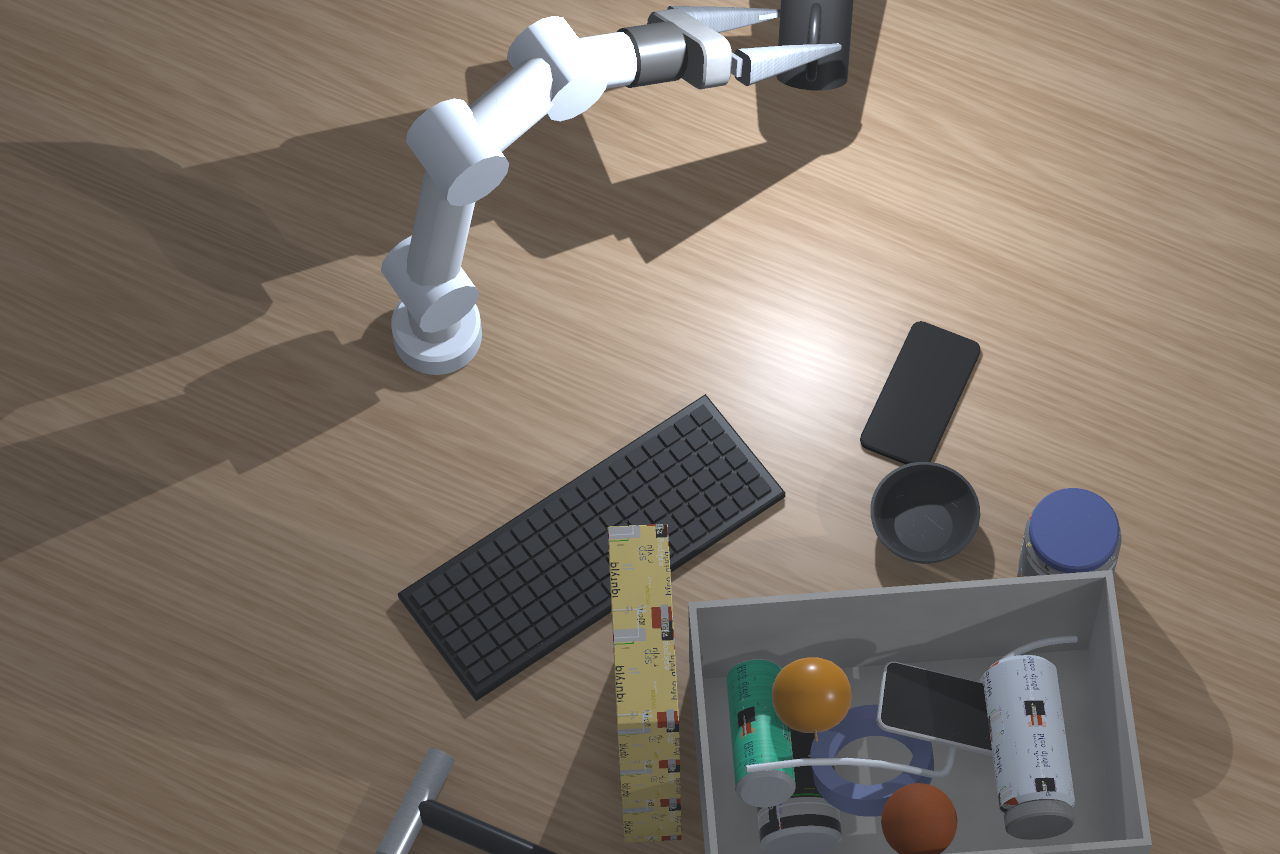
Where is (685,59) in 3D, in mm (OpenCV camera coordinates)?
(43, -343, 3413)

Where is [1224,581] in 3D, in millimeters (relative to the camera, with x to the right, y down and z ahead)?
(551, 146, 3443)

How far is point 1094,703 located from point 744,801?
0.37 m

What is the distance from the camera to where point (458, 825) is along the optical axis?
332.2 centimetres

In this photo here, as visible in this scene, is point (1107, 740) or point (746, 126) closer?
point (1107, 740)

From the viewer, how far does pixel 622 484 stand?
137.12 inches

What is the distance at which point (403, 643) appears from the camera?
3429mm

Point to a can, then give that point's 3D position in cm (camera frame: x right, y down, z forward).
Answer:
[758, 734], at (10.5, 27.3, 323.9)

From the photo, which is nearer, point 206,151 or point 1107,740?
point 1107,740

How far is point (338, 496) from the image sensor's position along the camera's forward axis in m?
3.50

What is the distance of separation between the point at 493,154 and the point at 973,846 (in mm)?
765

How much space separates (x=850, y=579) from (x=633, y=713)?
0.44 meters

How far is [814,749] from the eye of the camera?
327.1 centimetres

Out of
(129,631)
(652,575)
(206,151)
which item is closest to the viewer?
(652,575)

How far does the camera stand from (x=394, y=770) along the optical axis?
11.068 feet

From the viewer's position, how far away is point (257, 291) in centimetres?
359.8

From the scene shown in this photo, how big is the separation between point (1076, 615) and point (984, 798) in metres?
0.19

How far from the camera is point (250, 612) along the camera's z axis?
135.68 inches
